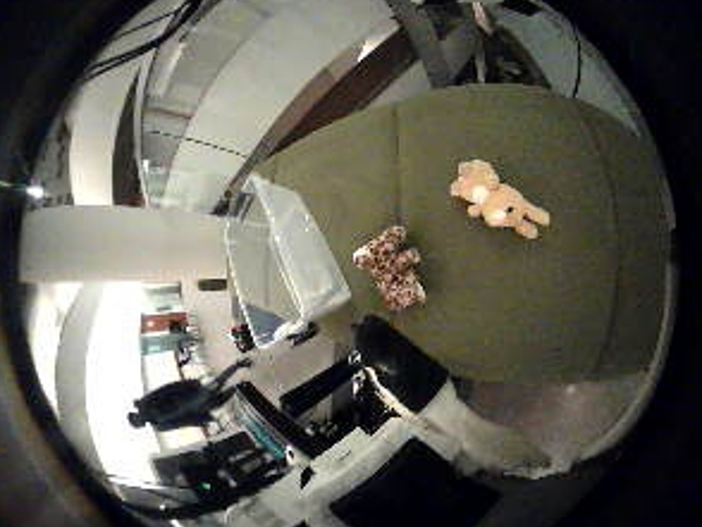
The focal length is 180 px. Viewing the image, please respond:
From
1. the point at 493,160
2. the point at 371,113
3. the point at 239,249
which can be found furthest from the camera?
the point at 239,249

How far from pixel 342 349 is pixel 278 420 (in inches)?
15.33

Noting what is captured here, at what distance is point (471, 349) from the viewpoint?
0.32 m

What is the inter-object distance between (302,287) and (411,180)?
347 millimetres

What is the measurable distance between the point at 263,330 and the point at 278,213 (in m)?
0.35

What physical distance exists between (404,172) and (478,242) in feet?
0.77

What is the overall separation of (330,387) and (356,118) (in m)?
0.79

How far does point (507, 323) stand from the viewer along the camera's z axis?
0.28 metres

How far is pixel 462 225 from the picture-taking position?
0.34 m

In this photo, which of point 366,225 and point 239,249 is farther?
point 239,249

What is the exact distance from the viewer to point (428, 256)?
14.81 inches

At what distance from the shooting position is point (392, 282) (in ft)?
1.14

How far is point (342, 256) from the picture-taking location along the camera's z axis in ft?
1.66

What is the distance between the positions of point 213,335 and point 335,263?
413.1 centimetres

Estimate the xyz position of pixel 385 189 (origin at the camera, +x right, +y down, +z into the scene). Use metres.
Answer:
(0.087, -0.187, 0.430)

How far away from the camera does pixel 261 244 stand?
0.69 m

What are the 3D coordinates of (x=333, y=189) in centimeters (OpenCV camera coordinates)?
(-5.4, -22.6, 52.3)

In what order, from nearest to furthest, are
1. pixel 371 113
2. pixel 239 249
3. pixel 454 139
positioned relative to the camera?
pixel 454 139 < pixel 371 113 < pixel 239 249

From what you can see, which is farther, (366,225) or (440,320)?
(366,225)

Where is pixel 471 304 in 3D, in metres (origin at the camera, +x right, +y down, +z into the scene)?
(0.249, 0.083, 0.324)

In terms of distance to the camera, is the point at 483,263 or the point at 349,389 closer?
the point at 483,263

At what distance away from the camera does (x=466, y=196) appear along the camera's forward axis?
0.946 ft

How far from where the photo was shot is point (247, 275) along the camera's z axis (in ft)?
1.89
